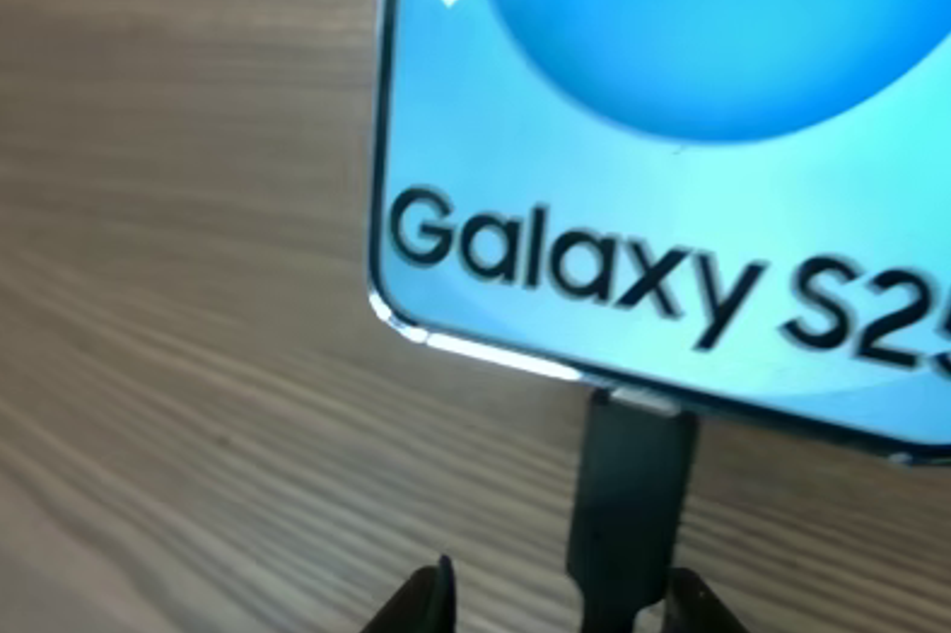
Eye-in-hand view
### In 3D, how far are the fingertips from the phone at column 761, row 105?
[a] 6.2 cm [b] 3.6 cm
a

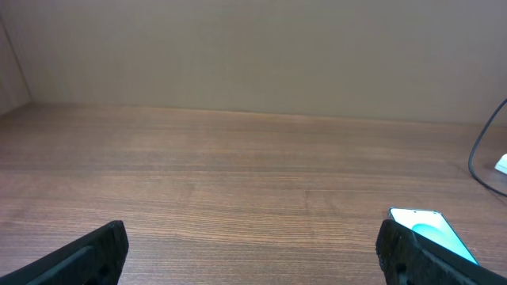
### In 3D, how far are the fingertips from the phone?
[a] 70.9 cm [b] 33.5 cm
b

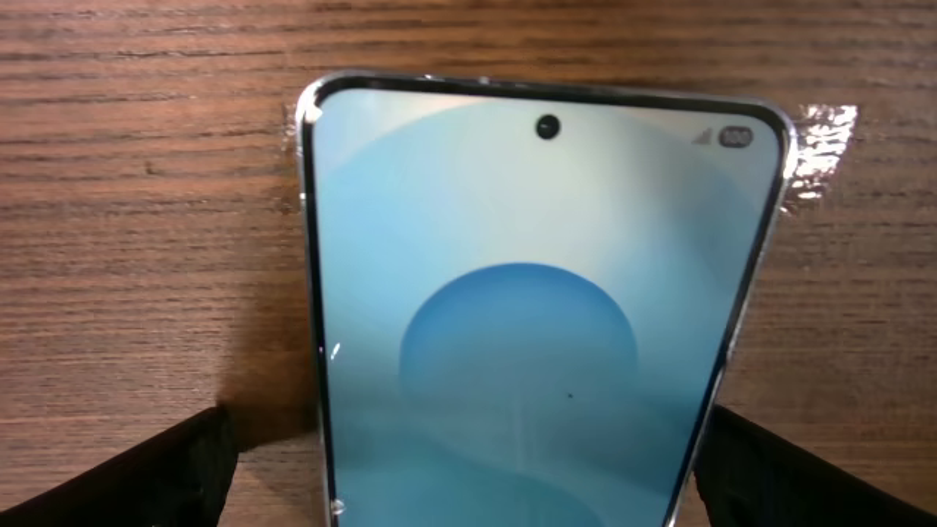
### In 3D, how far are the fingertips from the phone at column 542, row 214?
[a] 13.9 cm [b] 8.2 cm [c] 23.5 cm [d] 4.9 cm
d

